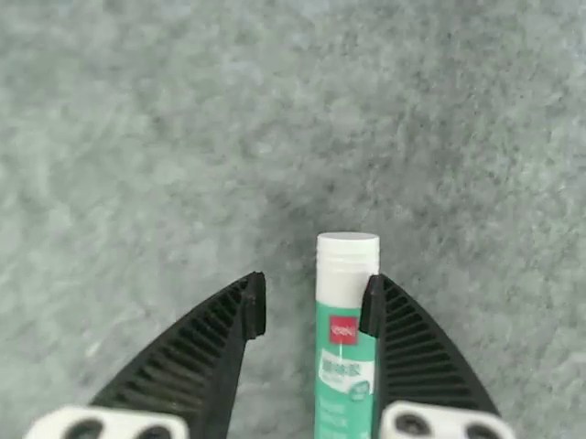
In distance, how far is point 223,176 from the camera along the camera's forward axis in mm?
141

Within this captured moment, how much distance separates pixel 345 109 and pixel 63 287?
11.2 cm

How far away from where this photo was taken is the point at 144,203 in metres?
0.137

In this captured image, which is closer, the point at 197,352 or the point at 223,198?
the point at 197,352

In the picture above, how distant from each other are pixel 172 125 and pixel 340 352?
9.2cm

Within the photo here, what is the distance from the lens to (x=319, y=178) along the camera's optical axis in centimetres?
14.7

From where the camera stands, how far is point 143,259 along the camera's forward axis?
13.8 cm

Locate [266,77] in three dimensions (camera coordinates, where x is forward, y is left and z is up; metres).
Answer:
(0.141, 0.012, 0.049)

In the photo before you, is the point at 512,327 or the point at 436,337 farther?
the point at 512,327

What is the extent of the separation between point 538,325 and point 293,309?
103 mm

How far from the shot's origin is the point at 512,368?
0.169 metres

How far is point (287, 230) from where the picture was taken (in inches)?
5.77

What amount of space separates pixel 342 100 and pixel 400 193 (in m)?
0.040

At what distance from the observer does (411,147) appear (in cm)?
15.3

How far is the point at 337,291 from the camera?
0.130 metres

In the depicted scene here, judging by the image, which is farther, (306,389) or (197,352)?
(306,389)

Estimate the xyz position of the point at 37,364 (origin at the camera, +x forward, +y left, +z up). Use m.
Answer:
(0.135, 0.087, -0.047)
